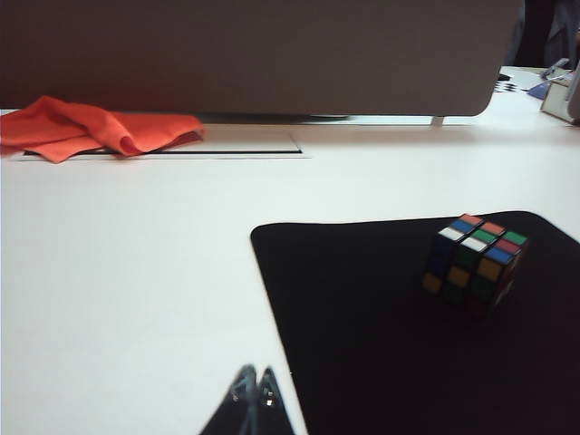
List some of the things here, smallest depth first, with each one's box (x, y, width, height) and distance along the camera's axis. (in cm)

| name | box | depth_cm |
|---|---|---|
| black mouse pad | [251, 212, 329, 223] | 29.8 |
| rubik's cube | [422, 214, 106, 103] | 32.4 |
| red cloth | [0, 96, 203, 66] | 58.2 |

